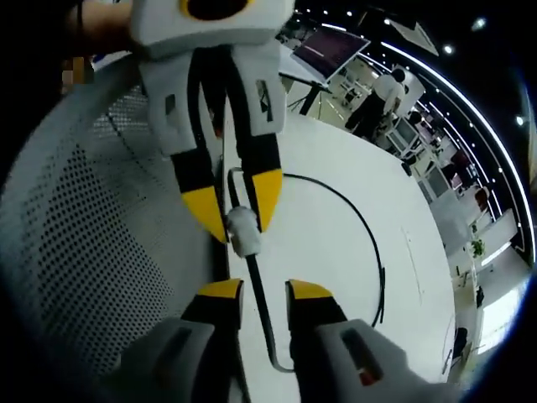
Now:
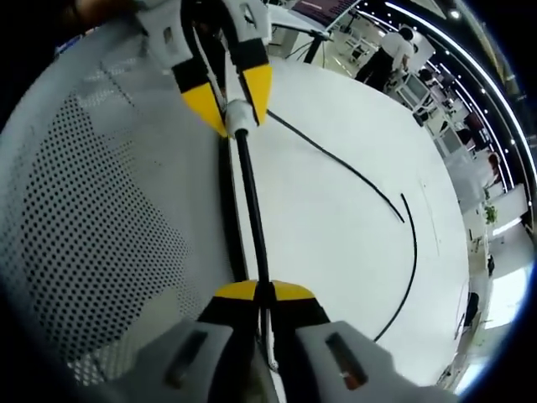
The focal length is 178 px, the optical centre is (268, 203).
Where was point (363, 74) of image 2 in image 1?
[355, 119]
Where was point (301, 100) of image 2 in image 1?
[297, 160]
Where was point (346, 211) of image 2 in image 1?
[333, 277]
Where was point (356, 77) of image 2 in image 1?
[347, 123]
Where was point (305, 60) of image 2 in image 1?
[301, 111]
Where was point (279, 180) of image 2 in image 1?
[272, 249]
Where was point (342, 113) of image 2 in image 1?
[335, 173]
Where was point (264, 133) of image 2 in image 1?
hidden
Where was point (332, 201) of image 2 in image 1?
[321, 267]
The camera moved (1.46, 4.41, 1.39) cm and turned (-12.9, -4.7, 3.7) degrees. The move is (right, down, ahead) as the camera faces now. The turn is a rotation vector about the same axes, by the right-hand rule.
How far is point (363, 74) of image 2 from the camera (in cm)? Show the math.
Match in image 1: (355, 119)
Lens distortion: too large to triangulate
Depth ≈ 231.2 cm
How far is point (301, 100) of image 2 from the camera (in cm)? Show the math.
Match in image 1: (297, 160)
Lens distortion: too large to triangulate
Depth ≈ 36.2 cm
